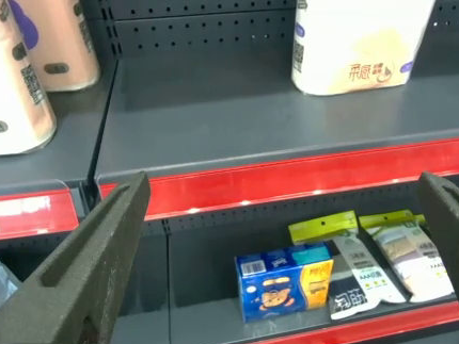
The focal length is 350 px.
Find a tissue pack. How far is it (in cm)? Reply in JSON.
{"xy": [358, 43], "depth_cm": 39.9}
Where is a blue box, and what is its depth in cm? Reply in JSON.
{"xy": [284, 284], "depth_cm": 59.9}
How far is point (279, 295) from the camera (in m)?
0.618
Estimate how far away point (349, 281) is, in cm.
67.5
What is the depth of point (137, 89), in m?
0.463
